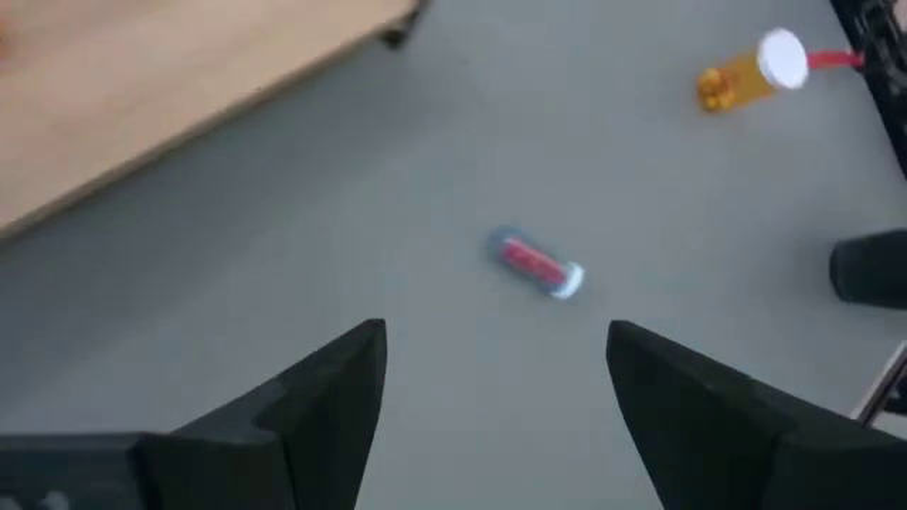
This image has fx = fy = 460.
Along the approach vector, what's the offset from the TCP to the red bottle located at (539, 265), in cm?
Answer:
19.6 centimetres
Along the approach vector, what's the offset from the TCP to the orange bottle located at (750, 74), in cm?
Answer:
28.6 centimetres
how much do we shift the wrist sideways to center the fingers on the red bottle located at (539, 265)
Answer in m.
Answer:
right 0.044 metres
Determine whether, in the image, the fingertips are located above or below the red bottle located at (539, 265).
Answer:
below
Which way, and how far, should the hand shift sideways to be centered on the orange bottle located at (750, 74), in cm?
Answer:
right 21.7 centimetres
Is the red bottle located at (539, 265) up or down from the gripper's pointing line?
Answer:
down
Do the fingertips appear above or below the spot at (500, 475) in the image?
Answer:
above
